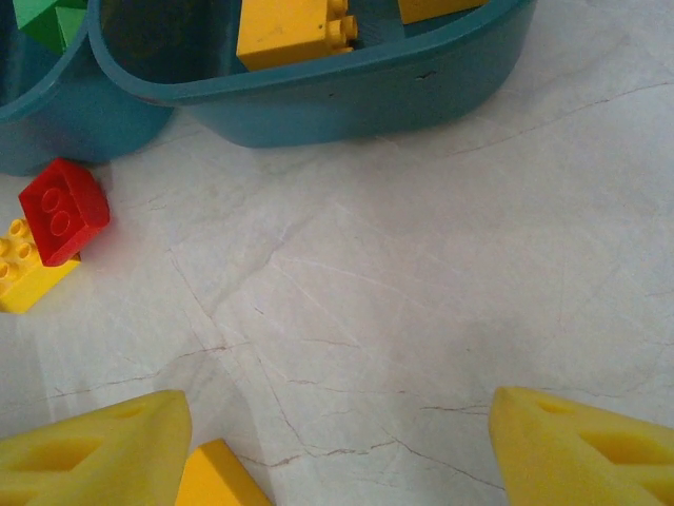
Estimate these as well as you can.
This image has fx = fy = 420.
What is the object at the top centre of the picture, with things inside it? A teal plastic tub
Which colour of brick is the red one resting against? Yellow
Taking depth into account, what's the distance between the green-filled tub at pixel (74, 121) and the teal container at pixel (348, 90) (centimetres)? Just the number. 12.9
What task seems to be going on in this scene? Sorting toy bricks by colour
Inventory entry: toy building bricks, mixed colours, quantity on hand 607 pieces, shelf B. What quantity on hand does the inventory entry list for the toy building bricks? The entry lists 607 pieces on hand.
